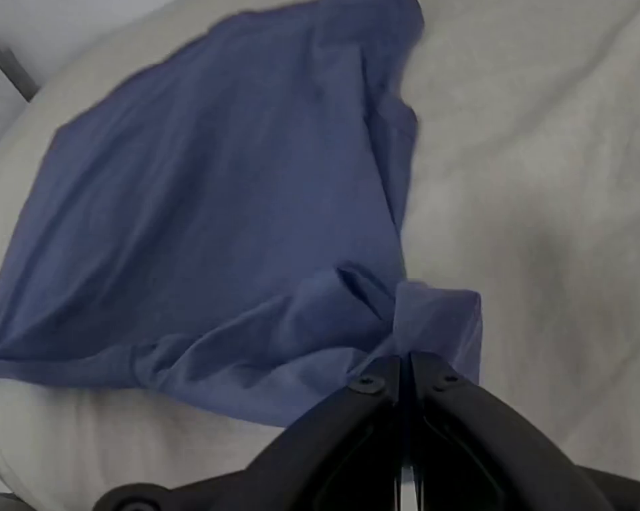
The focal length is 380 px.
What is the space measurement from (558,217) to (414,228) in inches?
3.79

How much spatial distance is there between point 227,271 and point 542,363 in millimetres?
231

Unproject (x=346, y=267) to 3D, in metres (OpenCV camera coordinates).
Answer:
(0.017, 0.008, 0.249)

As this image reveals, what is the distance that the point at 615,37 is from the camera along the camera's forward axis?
235mm

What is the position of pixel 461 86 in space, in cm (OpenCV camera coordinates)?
(12.0, -14.6, 29.0)

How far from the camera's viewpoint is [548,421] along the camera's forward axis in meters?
0.167

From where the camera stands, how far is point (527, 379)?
0.592ft

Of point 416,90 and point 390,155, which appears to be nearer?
point 390,155

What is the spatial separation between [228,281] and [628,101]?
350 millimetres

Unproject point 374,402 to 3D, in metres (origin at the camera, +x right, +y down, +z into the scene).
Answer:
(0.011, 0.034, 0.085)

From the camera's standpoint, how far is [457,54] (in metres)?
0.310

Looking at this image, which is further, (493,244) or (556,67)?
(556,67)

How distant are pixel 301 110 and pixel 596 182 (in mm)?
257

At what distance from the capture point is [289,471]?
6.4 cm

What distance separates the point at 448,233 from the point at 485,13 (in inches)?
10.78

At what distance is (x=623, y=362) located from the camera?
0.512 feet

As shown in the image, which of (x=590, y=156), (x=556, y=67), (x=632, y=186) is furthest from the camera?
(x=556, y=67)

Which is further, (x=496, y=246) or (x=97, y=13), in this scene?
(x=97, y=13)

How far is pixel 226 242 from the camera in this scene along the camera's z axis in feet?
1.029

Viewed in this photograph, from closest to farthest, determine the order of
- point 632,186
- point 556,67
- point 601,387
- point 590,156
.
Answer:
point 601,387, point 632,186, point 590,156, point 556,67

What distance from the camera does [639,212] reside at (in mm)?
180

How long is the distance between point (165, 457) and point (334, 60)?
0.377 metres

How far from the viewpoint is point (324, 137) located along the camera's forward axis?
1.006 ft
